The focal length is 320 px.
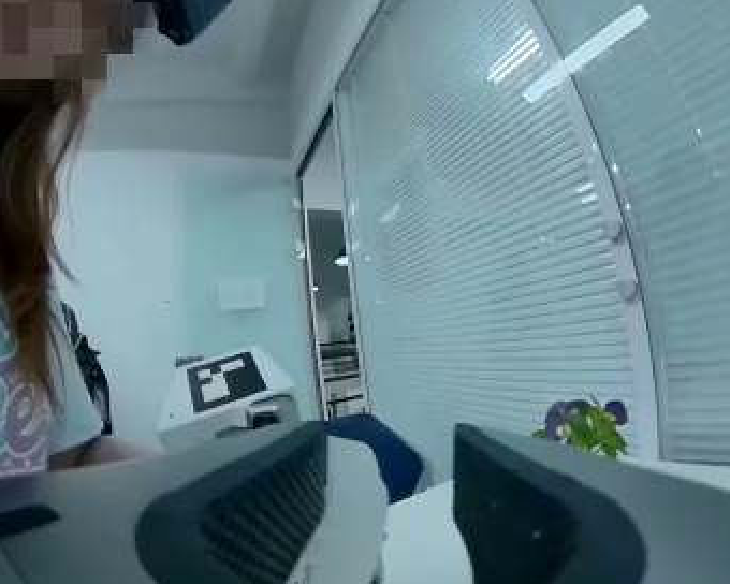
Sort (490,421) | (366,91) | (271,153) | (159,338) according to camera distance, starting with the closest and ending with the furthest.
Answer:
(490,421)
(366,91)
(159,338)
(271,153)

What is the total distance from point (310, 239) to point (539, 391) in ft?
6.419

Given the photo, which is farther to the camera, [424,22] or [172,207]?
[172,207]

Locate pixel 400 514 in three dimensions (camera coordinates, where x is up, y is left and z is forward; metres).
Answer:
(-0.329, -0.049, 0.431)

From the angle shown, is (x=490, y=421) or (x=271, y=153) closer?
(x=490, y=421)

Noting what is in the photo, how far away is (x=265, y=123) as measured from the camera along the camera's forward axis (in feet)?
7.826

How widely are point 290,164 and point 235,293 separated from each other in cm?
108.7

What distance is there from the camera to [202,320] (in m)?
1.962

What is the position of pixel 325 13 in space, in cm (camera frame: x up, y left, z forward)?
(171.1, 26.7, 159.9)

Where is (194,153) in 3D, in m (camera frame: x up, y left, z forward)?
(1.012, 1.284, 2.143)

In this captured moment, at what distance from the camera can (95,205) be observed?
6.056 feet

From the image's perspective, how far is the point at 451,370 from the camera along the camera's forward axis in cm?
85.7

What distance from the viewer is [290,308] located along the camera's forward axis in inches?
85.29

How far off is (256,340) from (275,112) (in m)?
1.848

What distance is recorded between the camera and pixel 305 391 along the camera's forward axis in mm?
2105

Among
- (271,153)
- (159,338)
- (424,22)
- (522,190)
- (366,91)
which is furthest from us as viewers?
(271,153)

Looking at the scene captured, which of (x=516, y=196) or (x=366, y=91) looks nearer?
(x=516, y=196)

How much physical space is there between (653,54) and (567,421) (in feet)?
1.831

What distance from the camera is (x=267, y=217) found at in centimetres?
223.3

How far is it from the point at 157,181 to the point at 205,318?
1051 millimetres

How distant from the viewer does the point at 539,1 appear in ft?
1.537

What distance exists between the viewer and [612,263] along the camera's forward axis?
0.448 meters

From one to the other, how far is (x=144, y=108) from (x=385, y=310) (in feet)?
8.295
